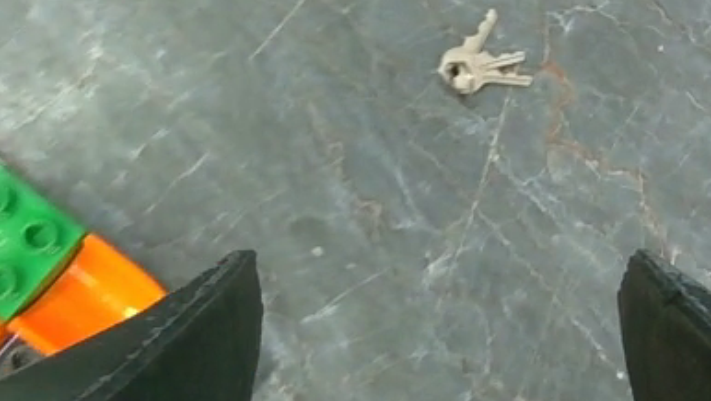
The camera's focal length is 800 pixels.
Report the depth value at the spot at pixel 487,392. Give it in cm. 26.8
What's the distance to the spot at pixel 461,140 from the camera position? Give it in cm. 27.5
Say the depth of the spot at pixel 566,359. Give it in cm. 27.2
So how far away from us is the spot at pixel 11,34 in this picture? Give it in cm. 26.0
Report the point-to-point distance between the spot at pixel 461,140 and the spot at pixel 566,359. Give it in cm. 8.4
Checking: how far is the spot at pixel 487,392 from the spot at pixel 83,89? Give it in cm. 16.4
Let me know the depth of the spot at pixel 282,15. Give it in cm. 27.1
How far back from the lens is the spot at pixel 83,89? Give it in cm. 26.1
